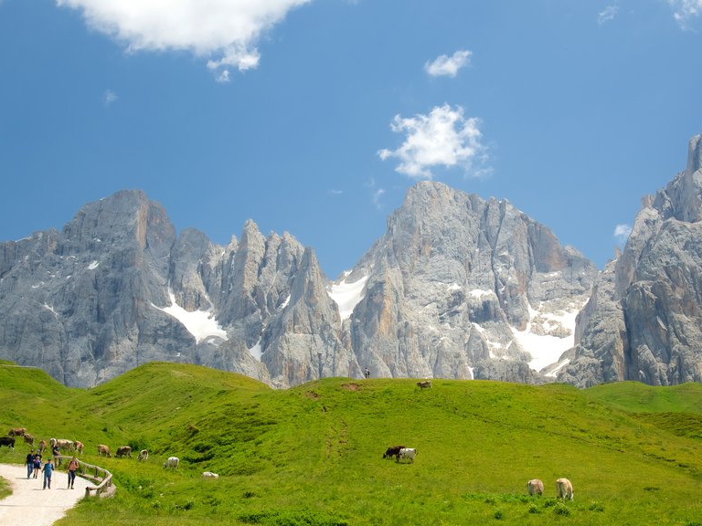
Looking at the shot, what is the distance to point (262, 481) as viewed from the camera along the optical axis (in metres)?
47.6

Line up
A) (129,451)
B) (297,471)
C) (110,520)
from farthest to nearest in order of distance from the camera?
(129,451)
(297,471)
(110,520)

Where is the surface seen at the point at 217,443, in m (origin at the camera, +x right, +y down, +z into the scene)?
(-12.46, 16.87, 66.70)

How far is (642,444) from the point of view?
6529 centimetres

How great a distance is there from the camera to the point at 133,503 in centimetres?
3941

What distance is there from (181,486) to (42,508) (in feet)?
38.2

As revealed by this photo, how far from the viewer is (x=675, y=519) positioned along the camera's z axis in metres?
34.4

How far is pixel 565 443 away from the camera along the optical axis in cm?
6336

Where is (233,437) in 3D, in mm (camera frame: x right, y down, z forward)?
(-10958, 16410, 66865)

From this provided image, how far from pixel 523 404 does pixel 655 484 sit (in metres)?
27.5

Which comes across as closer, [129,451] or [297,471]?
[297,471]

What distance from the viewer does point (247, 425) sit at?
69664 mm

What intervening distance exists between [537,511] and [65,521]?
22.7 m

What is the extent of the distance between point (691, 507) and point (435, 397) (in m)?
40.6

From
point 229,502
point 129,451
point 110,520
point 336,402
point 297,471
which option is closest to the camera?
point 110,520

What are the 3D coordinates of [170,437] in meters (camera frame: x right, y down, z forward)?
(-18.66, 18.18, 74.18)

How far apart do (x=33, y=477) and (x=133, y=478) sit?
6053mm

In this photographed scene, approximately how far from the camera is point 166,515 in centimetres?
3797

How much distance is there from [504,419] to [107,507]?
4332cm

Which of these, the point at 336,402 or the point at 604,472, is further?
the point at 336,402

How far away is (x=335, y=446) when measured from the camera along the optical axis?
61.4 metres

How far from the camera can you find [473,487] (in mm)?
46640
